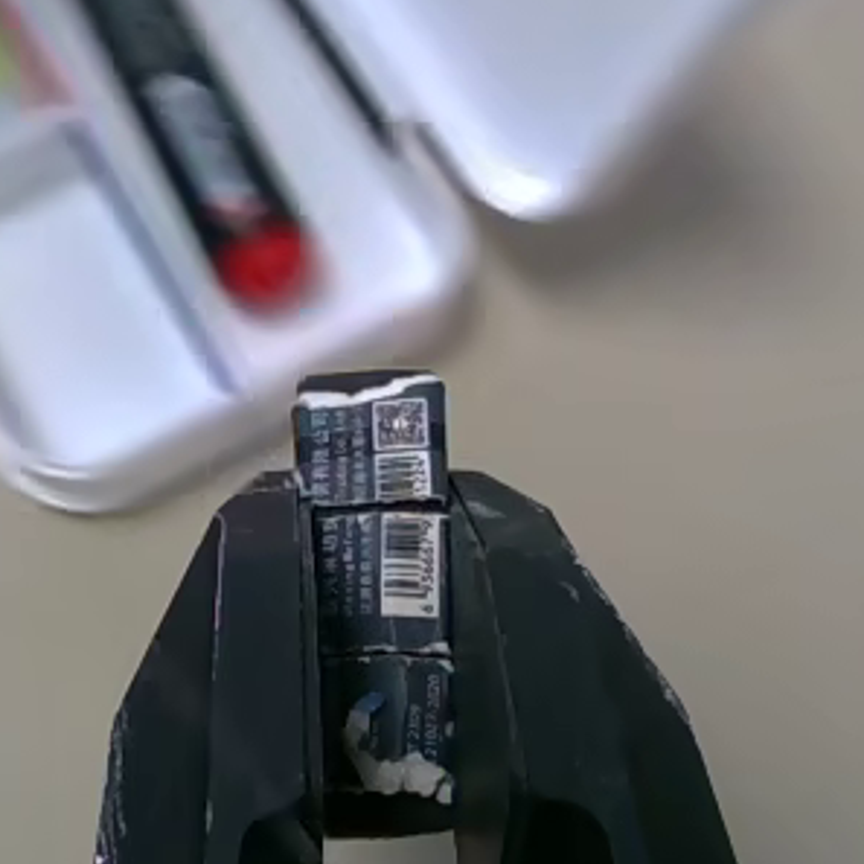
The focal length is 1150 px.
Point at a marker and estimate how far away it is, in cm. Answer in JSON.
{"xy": [257, 245], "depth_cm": 18.4}
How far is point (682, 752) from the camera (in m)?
0.080
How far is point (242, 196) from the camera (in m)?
0.184
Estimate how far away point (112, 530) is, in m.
0.185
